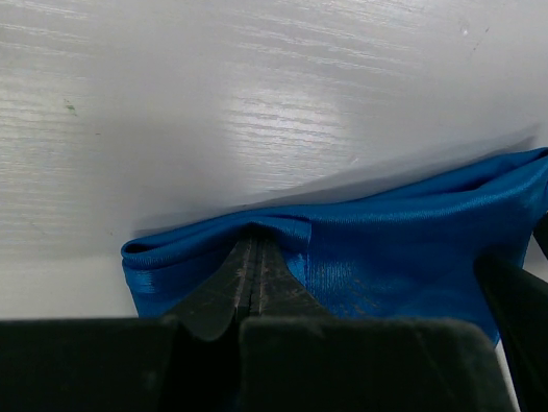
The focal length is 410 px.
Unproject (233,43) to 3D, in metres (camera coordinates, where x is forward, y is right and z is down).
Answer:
(0.113, -0.011, -0.045)

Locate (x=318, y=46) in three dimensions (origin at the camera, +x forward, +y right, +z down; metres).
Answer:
(0.119, 0.013, -0.047)

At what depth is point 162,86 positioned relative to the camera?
11.4 centimetres

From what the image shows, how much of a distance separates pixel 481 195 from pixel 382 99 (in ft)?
0.20

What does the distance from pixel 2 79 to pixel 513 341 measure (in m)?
0.19

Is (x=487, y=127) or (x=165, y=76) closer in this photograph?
(x=165, y=76)

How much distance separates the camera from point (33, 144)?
4.50 inches

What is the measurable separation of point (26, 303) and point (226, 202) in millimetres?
80

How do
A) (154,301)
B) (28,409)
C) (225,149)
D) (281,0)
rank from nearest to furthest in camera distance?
(28,409) < (281,0) < (225,149) < (154,301)

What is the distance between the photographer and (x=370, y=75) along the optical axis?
0.13 meters

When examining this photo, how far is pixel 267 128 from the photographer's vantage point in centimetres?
13.0

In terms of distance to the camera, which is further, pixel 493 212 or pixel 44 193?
pixel 493 212

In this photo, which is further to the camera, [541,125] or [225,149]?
[541,125]

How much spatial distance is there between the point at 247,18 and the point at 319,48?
0.02 meters

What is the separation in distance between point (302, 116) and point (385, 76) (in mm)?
30

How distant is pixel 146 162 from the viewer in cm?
12.6

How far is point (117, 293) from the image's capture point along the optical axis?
0.501 feet

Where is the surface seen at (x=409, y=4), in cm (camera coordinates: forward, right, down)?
(11.9, 4.0, -6.0)

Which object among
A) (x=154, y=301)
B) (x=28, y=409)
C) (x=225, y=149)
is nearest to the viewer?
(x=28, y=409)

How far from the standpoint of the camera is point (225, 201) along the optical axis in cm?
14.2

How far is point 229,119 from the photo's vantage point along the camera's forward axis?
125 mm

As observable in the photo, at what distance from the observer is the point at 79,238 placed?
0.444ft

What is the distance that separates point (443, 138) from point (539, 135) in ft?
0.15
